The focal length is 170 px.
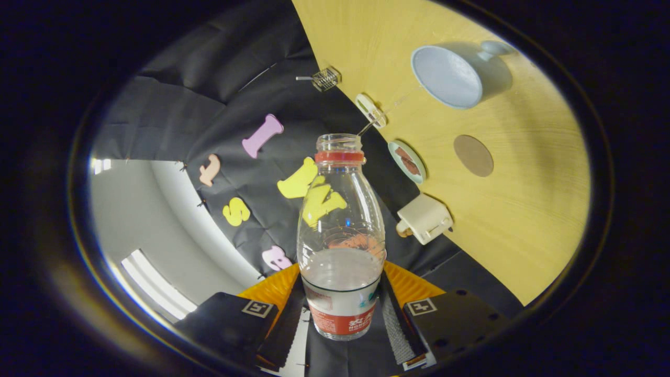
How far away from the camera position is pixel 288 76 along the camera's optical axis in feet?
2.383

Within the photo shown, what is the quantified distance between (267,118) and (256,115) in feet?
0.293

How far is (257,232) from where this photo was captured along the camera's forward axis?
1085 mm

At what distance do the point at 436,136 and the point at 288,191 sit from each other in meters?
0.817

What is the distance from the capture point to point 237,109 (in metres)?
0.830

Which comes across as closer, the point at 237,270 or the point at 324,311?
the point at 324,311

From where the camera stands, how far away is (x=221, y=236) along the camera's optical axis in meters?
1.254

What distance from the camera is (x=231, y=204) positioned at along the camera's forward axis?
1.063 metres

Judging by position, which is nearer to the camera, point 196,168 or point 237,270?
point 196,168

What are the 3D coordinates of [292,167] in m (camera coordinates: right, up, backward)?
(-0.254, 0.172, -0.891)

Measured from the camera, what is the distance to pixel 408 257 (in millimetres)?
903

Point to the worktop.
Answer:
(524, 209)

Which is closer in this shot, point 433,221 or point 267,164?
point 433,221

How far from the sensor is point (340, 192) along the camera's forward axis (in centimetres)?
9.8

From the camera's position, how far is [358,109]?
73.9cm

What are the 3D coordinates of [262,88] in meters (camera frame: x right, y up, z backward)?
(-0.471, 0.742, -0.768)

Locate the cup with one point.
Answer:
(446, 76)

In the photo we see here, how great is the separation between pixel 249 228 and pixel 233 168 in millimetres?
492

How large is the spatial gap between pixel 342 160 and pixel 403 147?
0.464 metres
